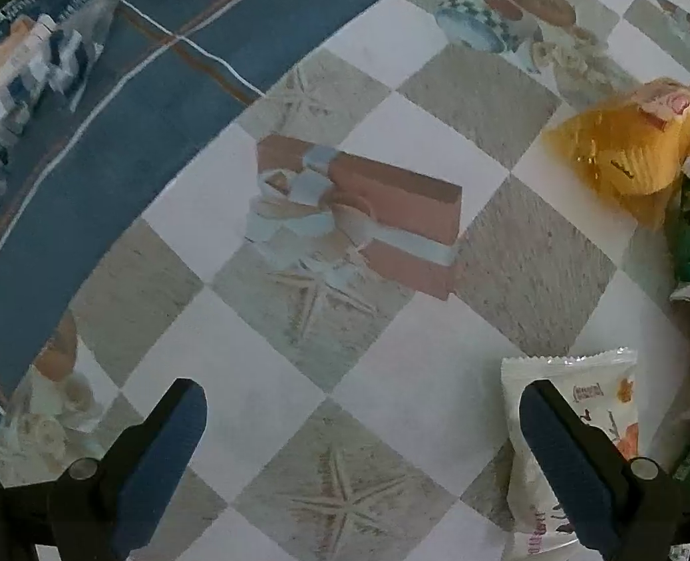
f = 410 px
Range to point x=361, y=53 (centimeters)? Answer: 18.4 centimeters
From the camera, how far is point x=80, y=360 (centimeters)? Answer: 15.6 centimeters
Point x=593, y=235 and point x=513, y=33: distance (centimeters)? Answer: 12.4 centimeters
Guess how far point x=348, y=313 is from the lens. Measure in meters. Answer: 0.157 meters
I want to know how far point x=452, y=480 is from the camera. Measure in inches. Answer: 5.5 inches
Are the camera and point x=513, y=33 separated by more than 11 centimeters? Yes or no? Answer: yes
